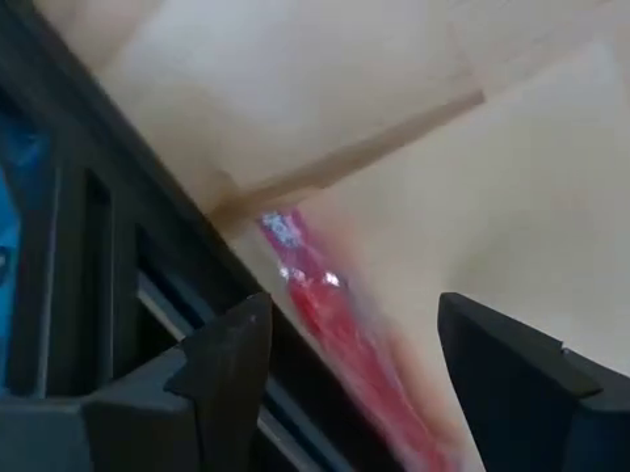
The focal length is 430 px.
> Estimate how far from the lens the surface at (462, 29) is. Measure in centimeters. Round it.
About 8 cm
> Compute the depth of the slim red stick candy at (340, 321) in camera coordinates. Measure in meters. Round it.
About 0.14 m
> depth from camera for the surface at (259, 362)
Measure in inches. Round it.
About 4 in
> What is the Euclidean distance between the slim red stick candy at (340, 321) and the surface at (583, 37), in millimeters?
About 100 mm
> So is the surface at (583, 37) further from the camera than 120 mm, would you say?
No
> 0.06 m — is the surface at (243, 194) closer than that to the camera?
No
